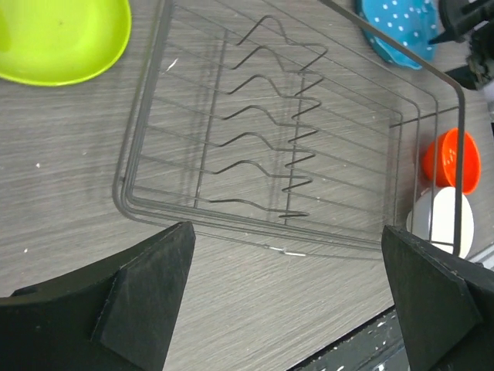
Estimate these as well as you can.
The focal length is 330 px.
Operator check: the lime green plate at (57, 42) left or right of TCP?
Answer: It's left for the lime green plate.
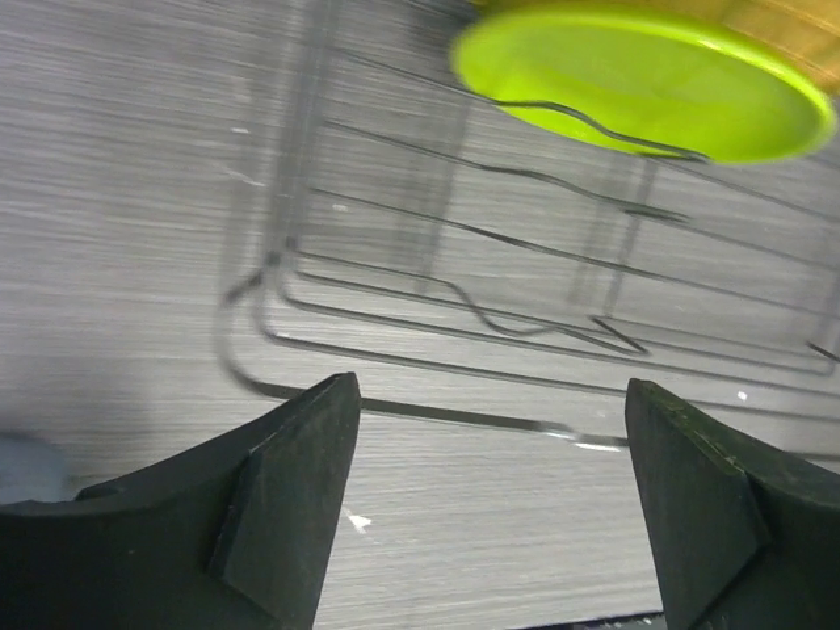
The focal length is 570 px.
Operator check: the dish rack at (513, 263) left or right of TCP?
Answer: It's right for the dish rack.
